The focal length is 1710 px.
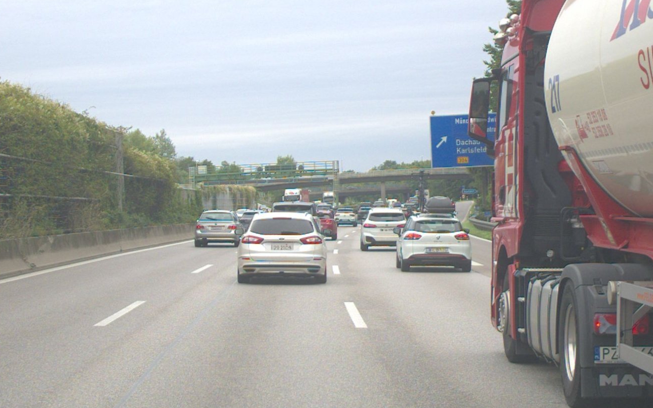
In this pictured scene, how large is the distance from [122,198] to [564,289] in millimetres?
47920

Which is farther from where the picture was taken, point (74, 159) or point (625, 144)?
point (74, 159)

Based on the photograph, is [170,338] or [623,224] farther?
[170,338]

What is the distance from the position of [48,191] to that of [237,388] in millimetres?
33506

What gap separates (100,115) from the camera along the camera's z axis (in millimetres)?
57872

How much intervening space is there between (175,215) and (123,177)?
1485cm

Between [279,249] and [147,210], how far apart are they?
117 feet

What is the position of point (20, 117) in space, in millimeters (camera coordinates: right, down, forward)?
(-7656, -2141, 42610)

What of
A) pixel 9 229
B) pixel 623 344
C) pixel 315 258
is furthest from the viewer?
pixel 9 229

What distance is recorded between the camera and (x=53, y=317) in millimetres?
23177

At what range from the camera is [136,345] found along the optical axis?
18593 millimetres

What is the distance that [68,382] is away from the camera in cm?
1459

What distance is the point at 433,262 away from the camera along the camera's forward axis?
135ft

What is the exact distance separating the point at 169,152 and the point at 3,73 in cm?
3676

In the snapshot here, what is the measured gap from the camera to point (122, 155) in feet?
202

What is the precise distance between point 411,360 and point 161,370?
2606 mm

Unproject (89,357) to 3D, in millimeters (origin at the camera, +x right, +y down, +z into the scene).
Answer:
(-2384, 1537, 17096)

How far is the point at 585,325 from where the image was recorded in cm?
1290

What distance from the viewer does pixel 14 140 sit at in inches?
1694

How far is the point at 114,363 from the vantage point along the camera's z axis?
1645 centimetres

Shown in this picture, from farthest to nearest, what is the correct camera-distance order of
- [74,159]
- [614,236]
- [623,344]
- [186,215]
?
[186,215] → [74,159] → [614,236] → [623,344]

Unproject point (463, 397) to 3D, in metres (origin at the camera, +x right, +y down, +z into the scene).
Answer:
(1.11, 1.56, 13.90)

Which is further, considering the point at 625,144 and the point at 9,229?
the point at 9,229
